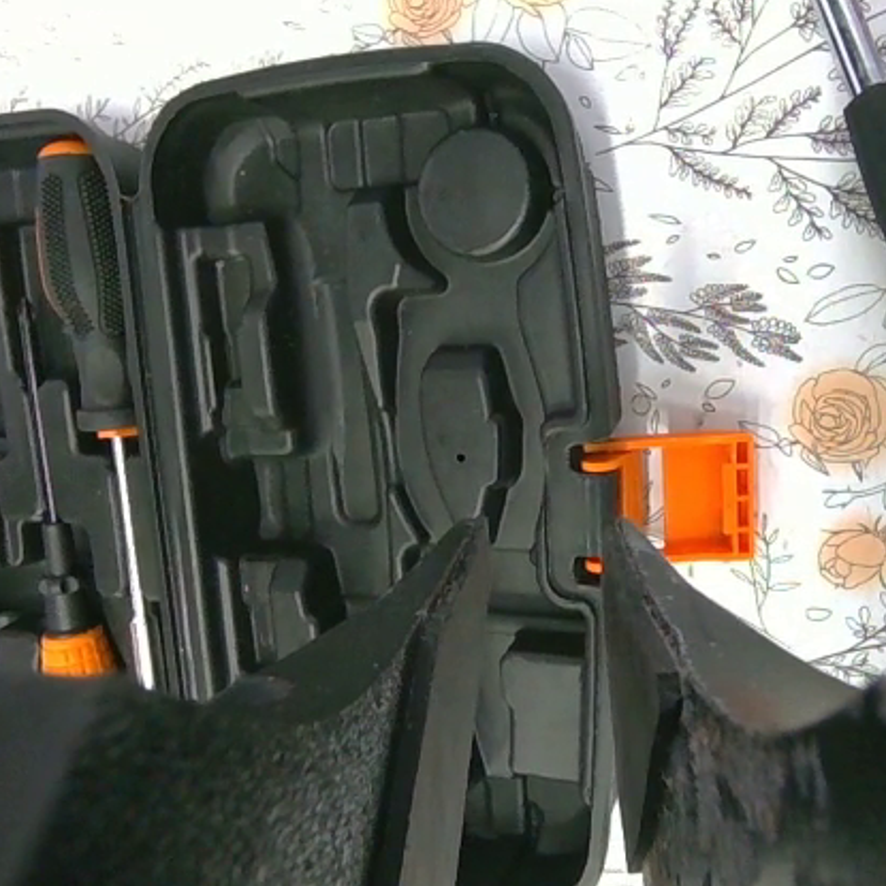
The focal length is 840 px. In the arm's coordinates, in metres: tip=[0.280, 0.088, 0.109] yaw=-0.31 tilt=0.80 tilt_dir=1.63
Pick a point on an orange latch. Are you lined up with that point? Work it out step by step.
Orange latch: pixel (707, 464)
Going straight down, the gripper lands at: (658, 454)
Offset right in the picture ≈ 0.012 m
Offset up in the picture ≈ -0.005 m
Picture right, in the arm's axes = (cos(yaw), sin(yaw)) = (cos(-0.31), sin(-0.31)) = (0.952, -0.305)
Picture up, in the arm's axes = (-sin(yaw), cos(yaw)) = (0.305, 0.952)
Move = offset right * picture right + offset up * picture up = 0.012 * (0.952, -0.305) + (-0.005) * (0.305, 0.952) = (0.010, -0.008) m
Goal = tip + move = (0.280, 0.088) + (0.010, -0.008) = (0.290, 0.080) m
Length of the move = sqrt(0.010^2 + (-0.008)^2) = 0.013 m
Lined up (within 0.02 m)? 0.013 < 0.02, so yes
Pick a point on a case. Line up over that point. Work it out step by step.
Case: pixel (372, 355)
Going straight down, the gripper lands at: (658, 454)
Offset right in the picture ≈ -0.088 m
Offset up in the picture ≈ 0.026 m
Picture right, in the arm's axes = (cos(yaw), sin(yaw)) = (cos(-0.31), sin(-0.31)) = (0.952, -0.305)
Picture up, in the arm's axes = (-sin(yaw), cos(yaw)) = (0.305, 0.952)
Move = offset right * picture right + offset up * picture up = -0.088 * (0.952, -0.305) + 0.026 * (0.305, 0.952) = (-0.076, 0.052) m
Goal = tip + move = (0.280, 0.088) + (-0.076, 0.052) = (0.204, 0.140) m
Length of the move = sqrt((-0.076)^2 + 0.052^2) = 0.092 m
Lined up to begin with (within 0.02 m)? 0.092 >= 0.02, so no
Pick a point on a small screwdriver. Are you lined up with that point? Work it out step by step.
Small screwdriver: pixel (77, 244)
Going straight down, the gripper lands at: (658, 454)
Offset right in the picture ≈ -0.186 m
Offset up in the picture ≈ 0.061 m
Picture right, in the arm's axes = (cos(yaw), sin(yaw)) = (cos(-0.31), sin(-0.31)) = (0.952, -0.305)
Picture up, in the arm's axes = (-sin(yaw), cos(yaw)) = (0.305, 0.952)
Move = offset right * picture right + offset up * picture up = -0.186 * (0.952, -0.305) + 0.061 * (0.305, 0.952) = (-0.158, 0.115) m
Goal = tip + move = (0.280, 0.088) + (-0.158, 0.115) = (0.122, 0.203) m
Length of the move = sqrt((-0.158)^2 + 0.115^2) = 0.195 m
Lined up (within 0.02 m)? 0.195 >= 0.02, so no
